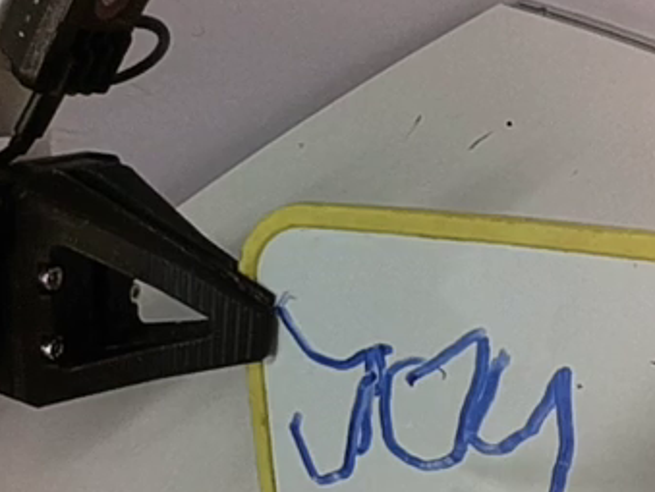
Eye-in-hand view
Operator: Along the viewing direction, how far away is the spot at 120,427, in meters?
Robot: 0.397 m from the camera.
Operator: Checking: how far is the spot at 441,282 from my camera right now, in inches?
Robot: Its depth is about 6.0 in.
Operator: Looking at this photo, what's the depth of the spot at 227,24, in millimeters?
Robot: Looks like 528 mm.
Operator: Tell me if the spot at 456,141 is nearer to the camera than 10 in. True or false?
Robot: False
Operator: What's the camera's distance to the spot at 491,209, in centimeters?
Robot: The camera is 43.7 cm from the spot at 491,209.
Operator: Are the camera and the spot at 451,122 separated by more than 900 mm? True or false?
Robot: False
